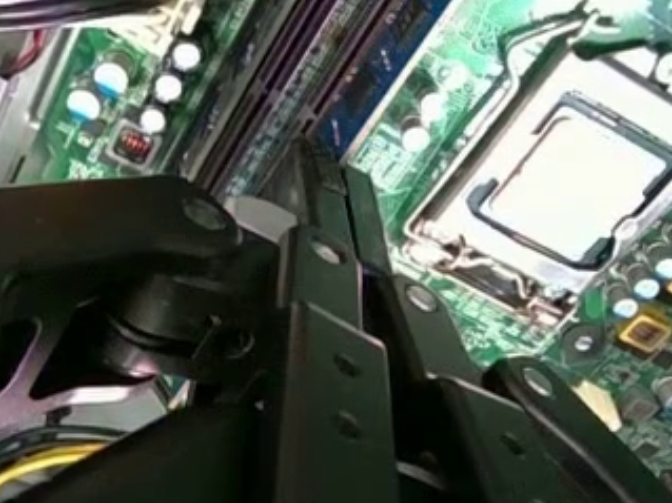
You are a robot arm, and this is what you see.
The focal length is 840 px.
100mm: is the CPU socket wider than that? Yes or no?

No

